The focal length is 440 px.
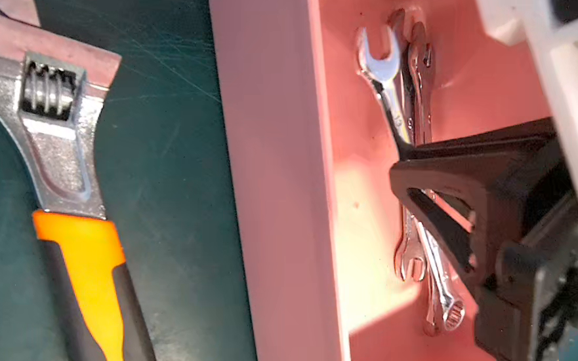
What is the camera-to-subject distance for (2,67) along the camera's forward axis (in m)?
0.15

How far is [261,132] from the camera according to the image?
6.60 inches

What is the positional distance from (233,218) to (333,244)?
3.23 inches

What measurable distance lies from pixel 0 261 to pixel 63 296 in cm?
2.2

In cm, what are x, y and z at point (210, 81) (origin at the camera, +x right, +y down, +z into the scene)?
(-3.1, -3.9, 19.7)

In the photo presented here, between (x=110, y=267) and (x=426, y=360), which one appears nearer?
(x=110, y=267)

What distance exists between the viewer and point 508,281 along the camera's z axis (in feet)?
0.43

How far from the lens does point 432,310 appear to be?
281mm

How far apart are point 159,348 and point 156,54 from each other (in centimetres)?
11.4

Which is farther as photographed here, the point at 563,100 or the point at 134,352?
the point at 134,352

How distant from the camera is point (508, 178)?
15.0 centimetres

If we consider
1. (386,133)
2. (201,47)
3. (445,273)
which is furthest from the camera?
(445,273)

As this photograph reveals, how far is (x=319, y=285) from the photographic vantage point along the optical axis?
0.481 ft

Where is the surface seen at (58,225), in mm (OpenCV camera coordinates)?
(-76, 14, 166)

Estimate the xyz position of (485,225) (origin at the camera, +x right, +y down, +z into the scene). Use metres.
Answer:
(0.074, 0.016, 0.154)

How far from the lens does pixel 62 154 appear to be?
0.17m

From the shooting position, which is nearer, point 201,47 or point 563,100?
point 563,100

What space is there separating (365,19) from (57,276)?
177 millimetres

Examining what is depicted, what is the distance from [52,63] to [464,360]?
0.27 metres

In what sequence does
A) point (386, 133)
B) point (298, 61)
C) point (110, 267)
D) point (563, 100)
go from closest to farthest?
point (563, 100) → point (298, 61) → point (110, 267) → point (386, 133)

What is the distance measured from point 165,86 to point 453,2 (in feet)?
0.54

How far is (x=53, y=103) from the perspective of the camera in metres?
0.16

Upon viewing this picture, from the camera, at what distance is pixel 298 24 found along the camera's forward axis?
5.17 inches
